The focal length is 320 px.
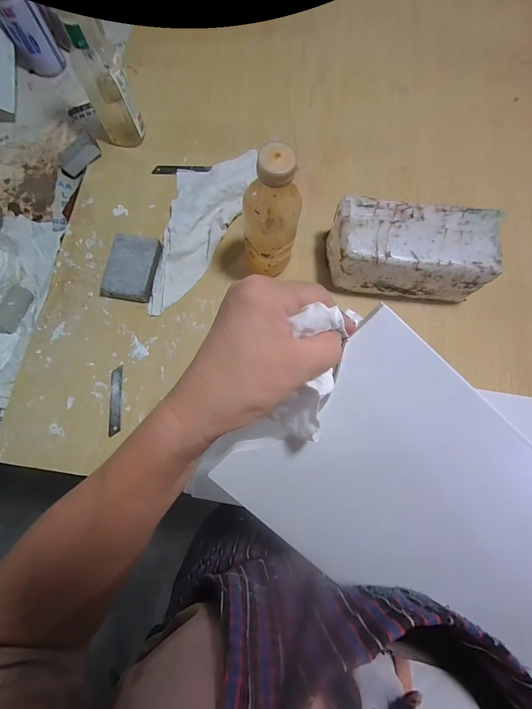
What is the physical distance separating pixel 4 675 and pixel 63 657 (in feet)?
0.098

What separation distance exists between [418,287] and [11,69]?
2.614 ft

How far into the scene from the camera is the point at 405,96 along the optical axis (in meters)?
0.609

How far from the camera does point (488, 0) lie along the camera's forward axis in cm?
65.8

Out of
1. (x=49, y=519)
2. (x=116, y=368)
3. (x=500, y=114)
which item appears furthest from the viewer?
(x=500, y=114)

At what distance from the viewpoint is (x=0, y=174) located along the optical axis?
570 mm

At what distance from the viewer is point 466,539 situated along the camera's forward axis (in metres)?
0.271

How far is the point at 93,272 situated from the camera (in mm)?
511

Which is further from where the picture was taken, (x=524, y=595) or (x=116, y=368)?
(x=116, y=368)

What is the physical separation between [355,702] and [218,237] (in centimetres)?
52.5

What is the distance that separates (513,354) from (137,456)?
1.813 feet

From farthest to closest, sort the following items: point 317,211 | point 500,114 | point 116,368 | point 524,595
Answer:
point 500,114 → point 317,211 → point 116,368 → point 524,595

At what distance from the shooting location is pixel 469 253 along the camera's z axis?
0.415 meters

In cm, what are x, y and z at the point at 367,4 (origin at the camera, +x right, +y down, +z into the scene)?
(20.8, -71.3, 65.3)

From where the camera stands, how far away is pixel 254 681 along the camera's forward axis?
0.165m

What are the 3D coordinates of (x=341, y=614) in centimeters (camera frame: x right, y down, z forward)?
(4.5, 15.4, 19.0)

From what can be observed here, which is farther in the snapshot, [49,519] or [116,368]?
[116,368]

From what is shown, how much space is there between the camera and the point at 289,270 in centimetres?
51.7

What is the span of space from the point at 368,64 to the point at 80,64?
51.8 centimetres

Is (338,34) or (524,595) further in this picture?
(338,34)

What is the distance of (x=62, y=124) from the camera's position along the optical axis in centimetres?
59.9

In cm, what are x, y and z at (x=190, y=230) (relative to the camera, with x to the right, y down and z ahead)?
(-12.1, -20.0, 51.5)

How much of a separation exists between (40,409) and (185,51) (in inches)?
27.86
